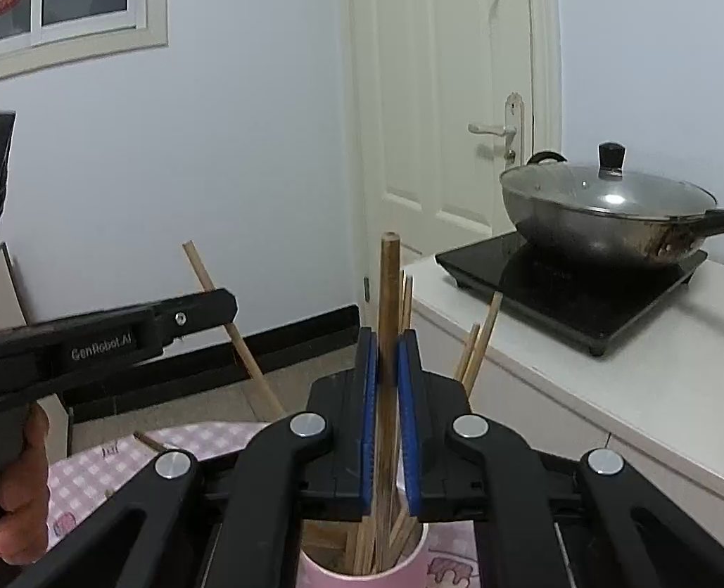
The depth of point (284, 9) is 52.5 inches.
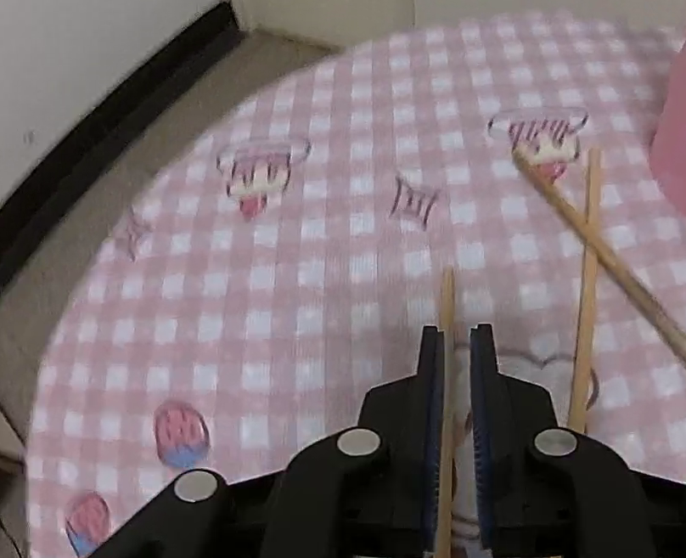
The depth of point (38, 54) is 45.5 inches.
